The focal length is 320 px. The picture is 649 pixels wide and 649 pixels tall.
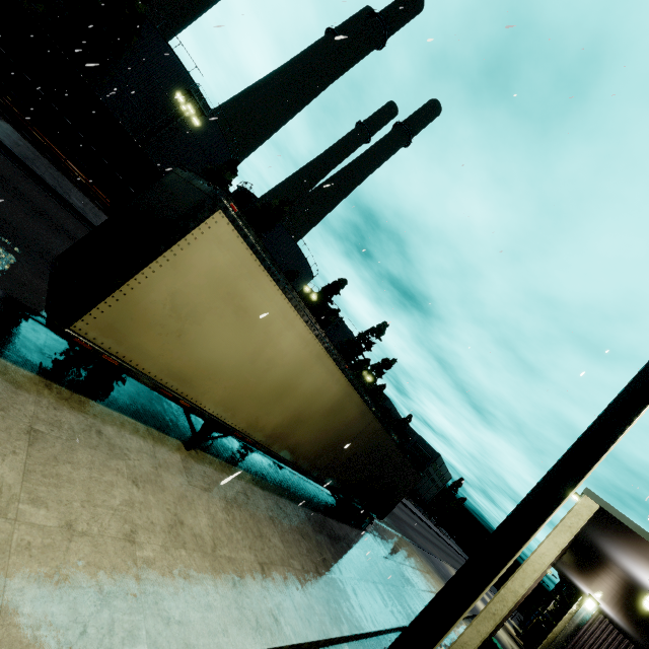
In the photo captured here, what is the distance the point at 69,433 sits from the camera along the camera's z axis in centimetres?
427

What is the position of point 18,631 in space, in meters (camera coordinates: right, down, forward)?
(-2.28, 2.29, 2.42)

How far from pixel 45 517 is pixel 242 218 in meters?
4.10

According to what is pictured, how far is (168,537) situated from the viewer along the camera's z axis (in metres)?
4.37

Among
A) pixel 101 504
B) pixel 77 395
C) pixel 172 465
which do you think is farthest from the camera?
pixel 172 465

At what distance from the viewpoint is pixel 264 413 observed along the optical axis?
7.00m

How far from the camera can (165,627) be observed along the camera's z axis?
3398 mm

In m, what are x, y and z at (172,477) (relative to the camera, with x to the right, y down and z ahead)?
(-2.55, 2.57, 5.46)

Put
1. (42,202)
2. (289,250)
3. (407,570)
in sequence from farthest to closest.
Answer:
(289,250) > (407,570) > (42,202)

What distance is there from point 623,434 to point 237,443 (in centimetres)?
870

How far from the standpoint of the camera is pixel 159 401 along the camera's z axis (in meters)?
7.16

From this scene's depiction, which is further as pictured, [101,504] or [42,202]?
[42,202]

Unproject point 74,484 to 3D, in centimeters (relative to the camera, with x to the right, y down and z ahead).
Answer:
(-290, 185, 376)

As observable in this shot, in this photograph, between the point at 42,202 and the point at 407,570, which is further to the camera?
the point at 407,570

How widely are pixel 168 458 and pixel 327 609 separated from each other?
14.4 ft

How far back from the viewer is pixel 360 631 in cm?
699

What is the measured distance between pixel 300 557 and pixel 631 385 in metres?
7.26

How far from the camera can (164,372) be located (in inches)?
206

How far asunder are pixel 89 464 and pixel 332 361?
4659 millimetres

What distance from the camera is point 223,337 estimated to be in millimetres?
5520

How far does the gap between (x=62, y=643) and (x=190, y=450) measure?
4111 millimetres

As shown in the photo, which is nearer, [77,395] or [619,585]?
[77,395]

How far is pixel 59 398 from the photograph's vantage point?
15.1 feet
